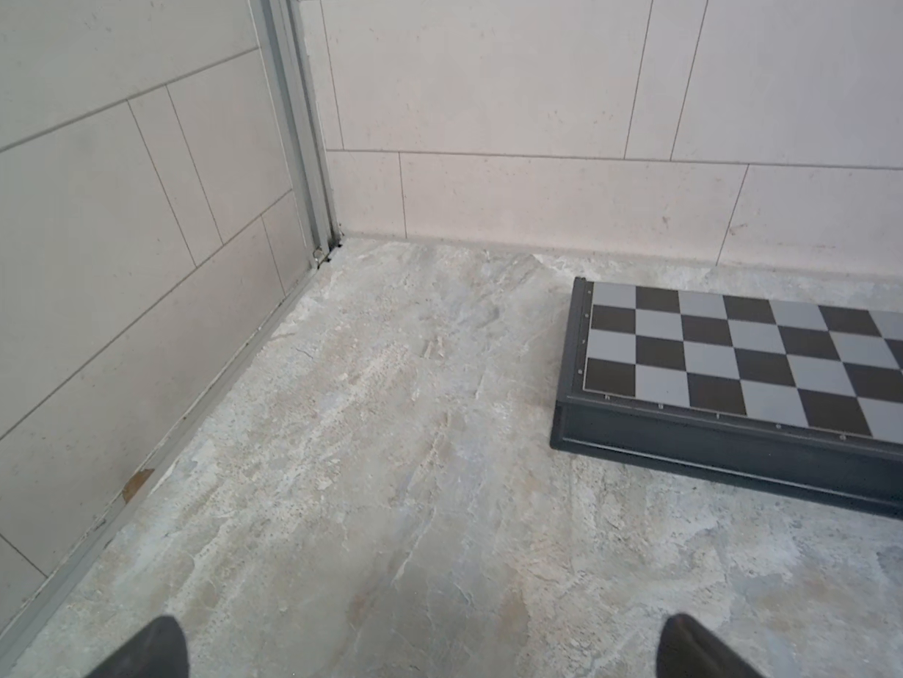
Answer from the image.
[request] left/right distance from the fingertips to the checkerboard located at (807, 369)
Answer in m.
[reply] 0.213 m right
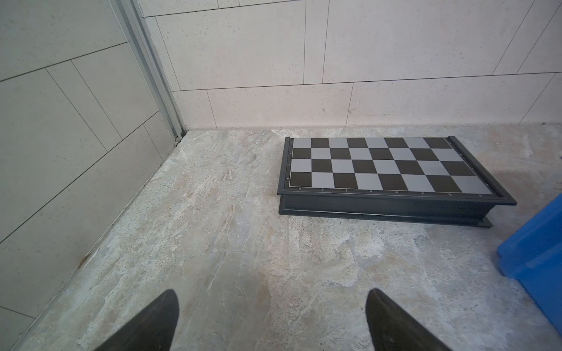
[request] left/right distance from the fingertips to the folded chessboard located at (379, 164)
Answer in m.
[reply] 0.138 m right
